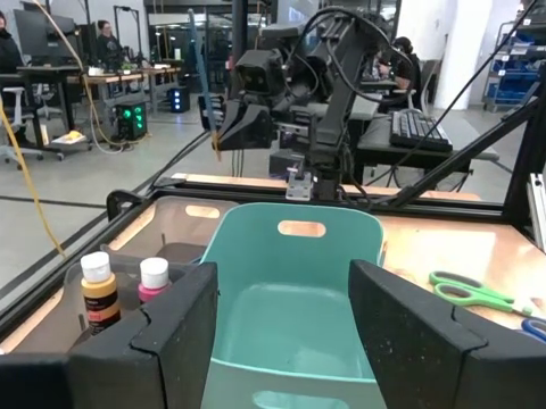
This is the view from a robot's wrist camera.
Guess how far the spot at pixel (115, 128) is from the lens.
Its depth is about 4.527 metres.
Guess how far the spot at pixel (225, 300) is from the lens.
Its depth is about 0.447 metres.
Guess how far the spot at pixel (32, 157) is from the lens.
Its depth is about 3.850 metres.
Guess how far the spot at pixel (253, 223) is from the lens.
Its depth is about 0.477 metres.
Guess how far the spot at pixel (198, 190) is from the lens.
Its depth is about 0.817 metres.
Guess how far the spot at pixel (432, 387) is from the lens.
Its depth is about 0.068 metres.
